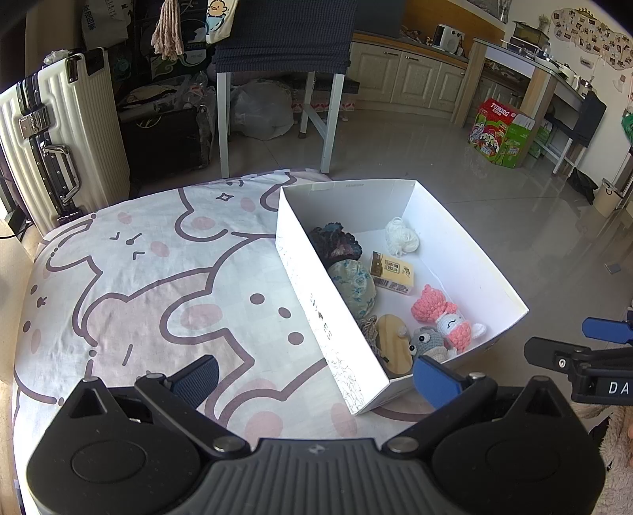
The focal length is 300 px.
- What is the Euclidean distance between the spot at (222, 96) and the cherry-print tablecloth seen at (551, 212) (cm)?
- not in this picture
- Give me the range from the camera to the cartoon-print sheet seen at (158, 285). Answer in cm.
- 41.2 cm
